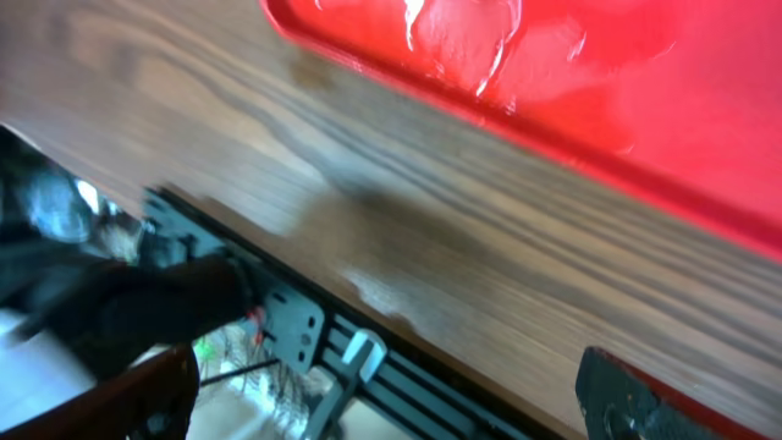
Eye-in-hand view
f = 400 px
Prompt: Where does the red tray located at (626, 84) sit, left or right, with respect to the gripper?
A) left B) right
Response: B) right

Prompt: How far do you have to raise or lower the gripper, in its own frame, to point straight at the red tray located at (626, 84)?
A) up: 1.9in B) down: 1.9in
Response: A) up: 1.9in

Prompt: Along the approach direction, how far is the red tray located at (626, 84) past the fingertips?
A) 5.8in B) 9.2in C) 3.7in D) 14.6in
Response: A) 5.8in

